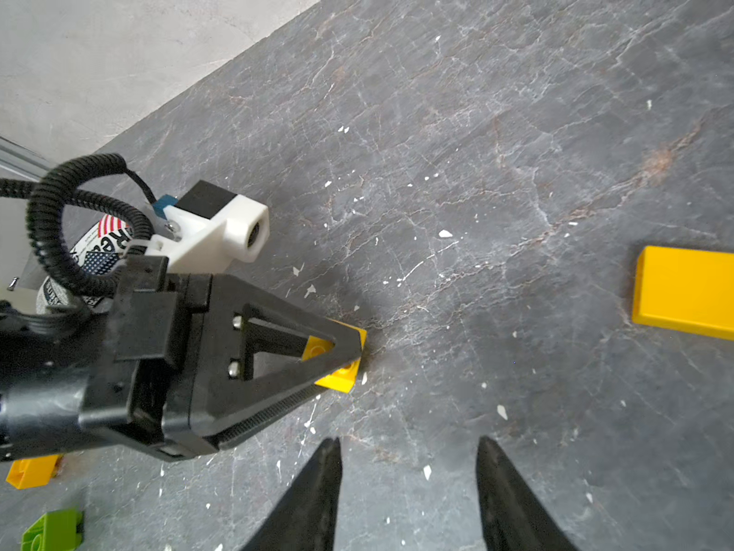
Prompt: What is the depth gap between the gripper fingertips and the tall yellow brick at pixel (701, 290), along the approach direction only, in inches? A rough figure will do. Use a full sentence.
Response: The forward offset of the tall yellow brick at pixel (701, 290) from the gripper's fingertips along the gripper's pointing direction is 2 inches.

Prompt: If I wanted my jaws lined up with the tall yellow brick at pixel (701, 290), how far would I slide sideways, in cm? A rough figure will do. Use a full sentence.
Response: The off-center distance of the tall yellow brick at pixel (701, 290) from the gripper centerline is 12 centimetres to the right.

